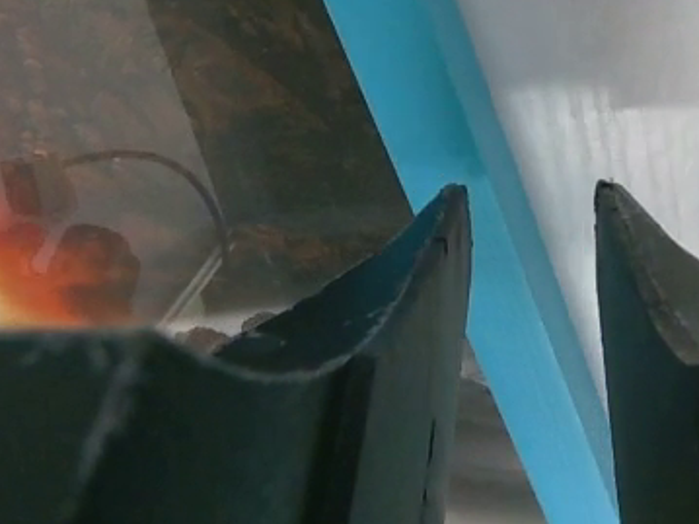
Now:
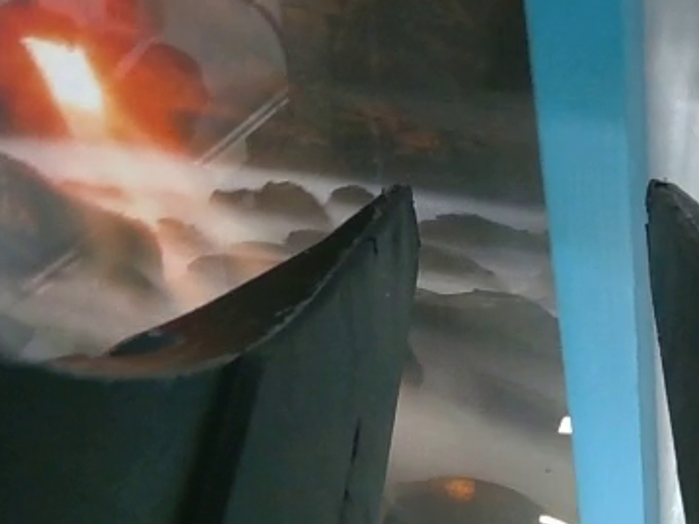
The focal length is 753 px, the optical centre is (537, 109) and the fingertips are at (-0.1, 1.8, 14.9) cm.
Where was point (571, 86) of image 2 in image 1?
[424, 157]
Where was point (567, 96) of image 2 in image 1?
[424, 167]
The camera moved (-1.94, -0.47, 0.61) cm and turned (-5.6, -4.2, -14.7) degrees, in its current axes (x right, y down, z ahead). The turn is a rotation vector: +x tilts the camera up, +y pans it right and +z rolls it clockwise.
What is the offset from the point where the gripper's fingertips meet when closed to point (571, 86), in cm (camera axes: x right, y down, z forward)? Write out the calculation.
Match in image 1: (424, 157)
Lens distortion: small
With the camera's turn undone = (424, 157) rotated by (5.6, 4.2, 14.7) degrees = (480, 61)
Parallax in x = 480 − 571 = -91 px
Pixels from centre = 480 − 537 = -57 px
Depth = (focal length × move right − pixels from centre × move ahead) ÷ parallax = (753 × (-1.94) − (-57) × 0.61) ÷ (-91) = (-1460.82 − (-34.77)) ÷ (-91) = -1426.05 ÷ (-91) = 15.7 cm
Right of the camera = (x − centre x) × depth ÷ focal length = (571 − 537) × 15.7 ÷ 753 = 0.7 cm
Down from the camera = (y − centre y) × depth ÷ focal length = (86 − 109) × 15.7 ÷ 753 = -0.5 cm
From the fingertips = (right, down, depth) − fingertips = (0.7, -0.5, 15.7) − (-0.1, 1.8, 14.9) = (0.8, -2.3, 0.8) cm
If I closed now, would that point be between the fingertips? no
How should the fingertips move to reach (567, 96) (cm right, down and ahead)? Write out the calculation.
Match in image 1: (424, 167)
Lens distortion: small
With the camera's turn undone = (424, 167) rotated by (5.6, 4.2, 14.7) degrees = (478, 71)
Parallax in x = 478 − 567 = -89 px
Pixels from centre = 478 − 537 = -59 px
Depth = (focal length × move right − pixels from centre × move ahead) ÷ parallax = (753 × (-1.94) − (-59) × 0.61) ÷ (-89) = (-1460.82 − (-35.99)) ÷ (-89) = -1424.83 ÷ (-89) = 16.0 cm
Right of the camera = (x − centre x) × depth ÷ focal length = (567 − 537) × 16.0 ÷ 753 = 0.6 cm
Down from the camera = (y − centre y) × depth ÷ focal length = (96 − 109) × 16.0 ÷ 753 = -0.3 cm
From the fingertips = (right, down, depth) − fingertips = (0.6, -0.3, 16.0) − (-0.1, 1.8, 14.9) = (0.7, -2.1, 1.1) cm
If I closed now, would that point be between the fingertips? no
